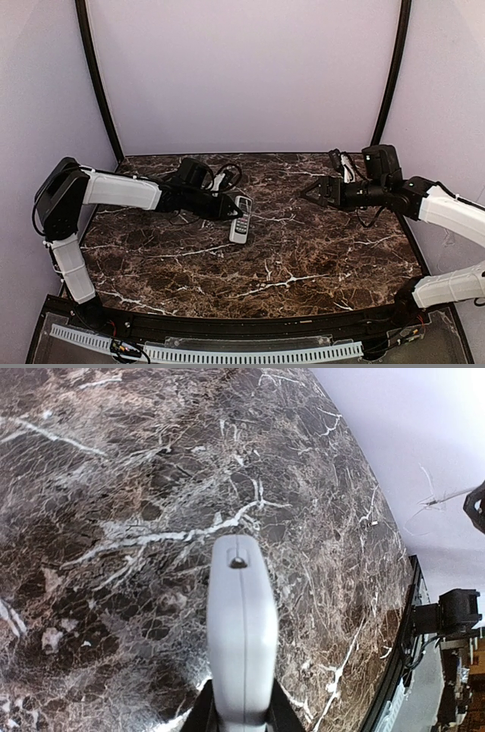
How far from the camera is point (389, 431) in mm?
489

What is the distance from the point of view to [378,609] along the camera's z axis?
1.209 feet

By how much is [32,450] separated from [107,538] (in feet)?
0.289

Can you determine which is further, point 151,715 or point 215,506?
point 215,506

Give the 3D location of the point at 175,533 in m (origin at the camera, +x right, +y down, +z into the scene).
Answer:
(-0.045, -0.013, 0.191)

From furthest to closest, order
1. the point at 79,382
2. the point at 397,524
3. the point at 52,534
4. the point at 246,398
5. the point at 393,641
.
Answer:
the point at 397,524, the point at 393,641, the point at 246,398, the point at 79,382, the point at 52,534

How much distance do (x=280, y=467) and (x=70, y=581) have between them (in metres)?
0.247

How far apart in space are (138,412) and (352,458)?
15.81 inches

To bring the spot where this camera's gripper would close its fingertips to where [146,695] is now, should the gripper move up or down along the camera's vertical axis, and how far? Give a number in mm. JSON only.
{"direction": "down", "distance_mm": 42}

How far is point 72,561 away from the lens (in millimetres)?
141

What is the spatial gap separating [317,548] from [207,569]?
0.152m

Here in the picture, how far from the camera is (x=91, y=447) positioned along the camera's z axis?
0.163 meters

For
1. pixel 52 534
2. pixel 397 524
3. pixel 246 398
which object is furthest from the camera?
pixel 397 524

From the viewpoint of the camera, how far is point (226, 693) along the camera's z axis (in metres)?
0.061

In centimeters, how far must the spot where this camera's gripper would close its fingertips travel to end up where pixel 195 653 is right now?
9.2

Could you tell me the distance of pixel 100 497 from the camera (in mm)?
161

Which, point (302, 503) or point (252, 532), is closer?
point (252, 532)

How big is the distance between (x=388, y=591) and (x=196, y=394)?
0.427 metres

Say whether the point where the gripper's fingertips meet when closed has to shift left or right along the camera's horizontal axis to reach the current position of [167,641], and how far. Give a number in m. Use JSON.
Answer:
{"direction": "left", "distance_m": 0.049}

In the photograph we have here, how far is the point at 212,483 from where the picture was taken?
0.224 m

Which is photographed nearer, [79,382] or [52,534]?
[52,534]

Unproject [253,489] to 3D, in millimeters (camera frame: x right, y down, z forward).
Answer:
(17, -61, 253)

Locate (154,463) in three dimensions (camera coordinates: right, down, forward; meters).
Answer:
(-0.065, -0.069, 0.193)

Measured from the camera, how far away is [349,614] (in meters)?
0.309

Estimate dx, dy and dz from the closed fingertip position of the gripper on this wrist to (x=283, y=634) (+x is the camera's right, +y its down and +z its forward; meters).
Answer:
(0.041, 0.024, 0.140)

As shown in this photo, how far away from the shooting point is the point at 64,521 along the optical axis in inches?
5.61

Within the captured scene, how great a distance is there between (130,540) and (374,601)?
14.07 inches
